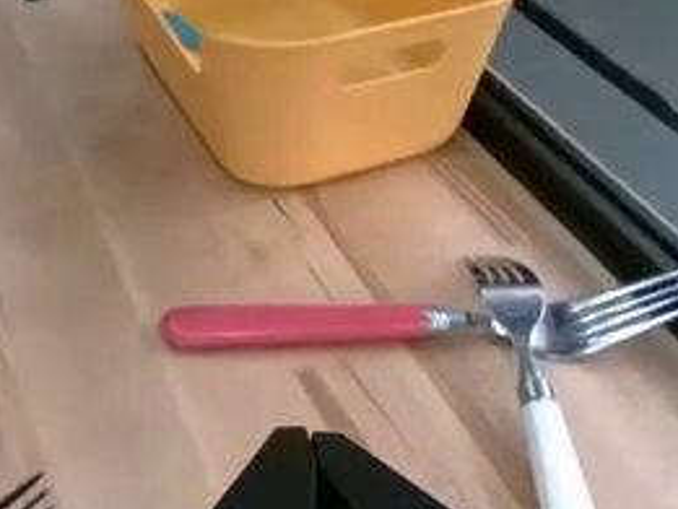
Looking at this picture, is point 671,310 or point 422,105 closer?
point 671,310

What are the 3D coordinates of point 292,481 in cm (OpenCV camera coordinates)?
(-0.5, 2.4, 8.6)

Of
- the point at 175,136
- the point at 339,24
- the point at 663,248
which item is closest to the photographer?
the point at 663,248

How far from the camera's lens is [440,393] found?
0.986ft

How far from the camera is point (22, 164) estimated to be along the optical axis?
378 millimetres

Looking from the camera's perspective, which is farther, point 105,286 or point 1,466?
point 105,286

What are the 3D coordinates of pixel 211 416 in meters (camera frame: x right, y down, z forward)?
(-0.044, 0.056, 0.283)

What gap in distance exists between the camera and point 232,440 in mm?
277

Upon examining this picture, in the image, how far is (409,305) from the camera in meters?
0.319

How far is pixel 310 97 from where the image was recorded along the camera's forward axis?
0.340m

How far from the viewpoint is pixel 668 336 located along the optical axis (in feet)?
1.086

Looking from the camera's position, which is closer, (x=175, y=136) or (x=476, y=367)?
(x=476, y=367)

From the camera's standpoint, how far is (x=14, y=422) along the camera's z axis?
0.273 m

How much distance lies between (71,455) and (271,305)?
0.092m

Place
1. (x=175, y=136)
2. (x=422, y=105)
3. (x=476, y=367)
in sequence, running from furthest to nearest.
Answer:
(x=175, y=136)
(x=422, y=105)
(x=476, y=367)

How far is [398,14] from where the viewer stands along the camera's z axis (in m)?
0.449

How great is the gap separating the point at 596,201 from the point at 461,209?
54mm

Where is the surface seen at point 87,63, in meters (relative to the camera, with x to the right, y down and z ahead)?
(-0.136, -0.102, 0.447)

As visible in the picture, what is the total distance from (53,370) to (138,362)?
1.21 inches

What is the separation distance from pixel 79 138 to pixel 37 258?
0.279ft

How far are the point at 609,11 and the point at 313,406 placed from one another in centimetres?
246.9

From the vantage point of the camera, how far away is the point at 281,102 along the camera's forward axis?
1.108 feet

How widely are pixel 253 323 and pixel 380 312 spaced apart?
47 millimetres
